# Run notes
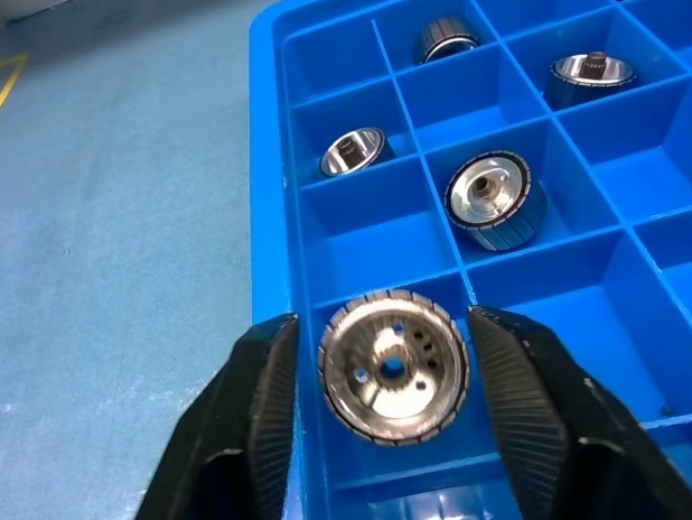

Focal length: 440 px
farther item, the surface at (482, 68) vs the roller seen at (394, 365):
the surface at (482, 68)
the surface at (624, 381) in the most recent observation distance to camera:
14 centimetres
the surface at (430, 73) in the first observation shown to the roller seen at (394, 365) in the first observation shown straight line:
13 centimetres
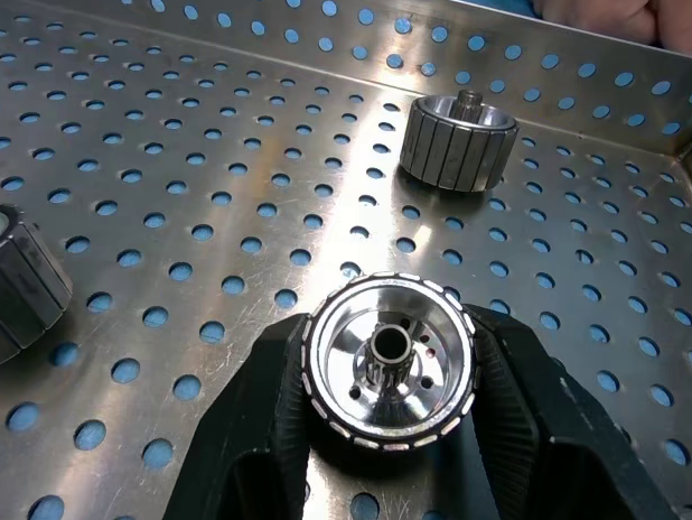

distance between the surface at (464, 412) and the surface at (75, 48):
22 centimetres
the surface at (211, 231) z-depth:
14 centimetres
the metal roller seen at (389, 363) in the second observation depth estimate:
9 centimetres
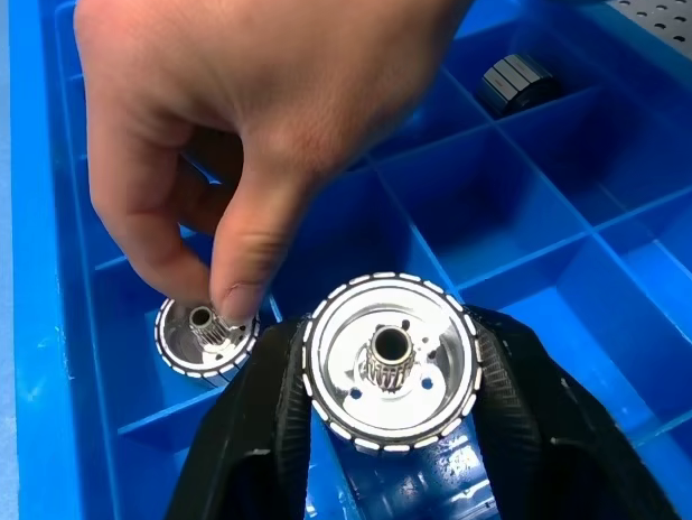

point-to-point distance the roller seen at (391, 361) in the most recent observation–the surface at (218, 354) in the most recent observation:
8 centimetres
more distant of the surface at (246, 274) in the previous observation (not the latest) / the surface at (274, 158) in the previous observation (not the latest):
the surface at (274, 158) in the previous observation (not the latest)
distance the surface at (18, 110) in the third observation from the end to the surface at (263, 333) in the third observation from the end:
44 centimetres
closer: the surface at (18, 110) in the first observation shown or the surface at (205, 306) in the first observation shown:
the surface at (205, 306) in the first observation shown
